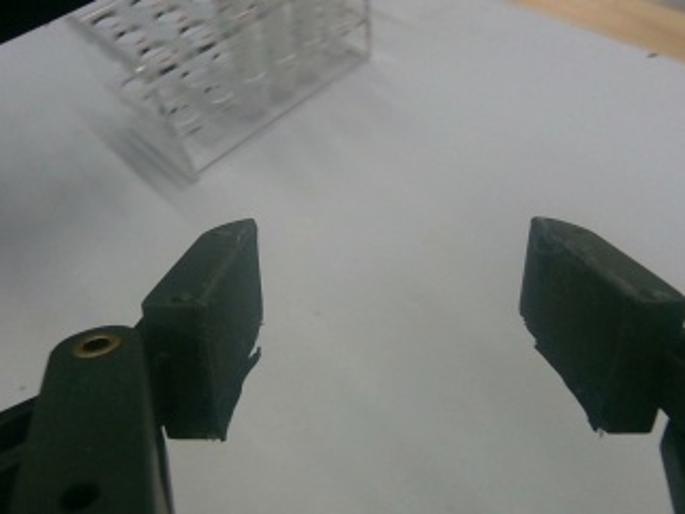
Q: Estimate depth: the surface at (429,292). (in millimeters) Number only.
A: 220
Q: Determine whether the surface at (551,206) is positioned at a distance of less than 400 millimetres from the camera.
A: Yes
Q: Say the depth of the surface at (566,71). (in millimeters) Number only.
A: 301
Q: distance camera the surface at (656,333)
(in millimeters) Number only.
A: 70
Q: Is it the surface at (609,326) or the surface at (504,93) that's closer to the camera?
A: surface at (609,326)
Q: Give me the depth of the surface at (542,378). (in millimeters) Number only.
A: 192
